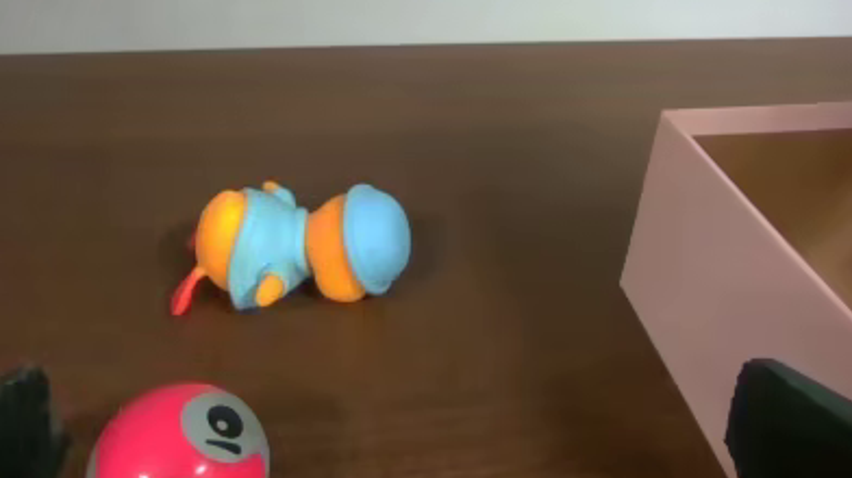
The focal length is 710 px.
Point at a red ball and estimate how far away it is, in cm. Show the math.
Location: (177, 459)
Edges: (88, 461), (268, 461)
Size in the image = 268 − 88 = 180 px
Physical size ≈ 5.6 cm
Depth = focal length × physical size ÷ size in the image = 710 × 5.6 ÷ 180 = 22.1 cm
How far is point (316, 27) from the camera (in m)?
0.618
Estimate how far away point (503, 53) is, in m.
0.622
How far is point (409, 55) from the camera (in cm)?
61.4
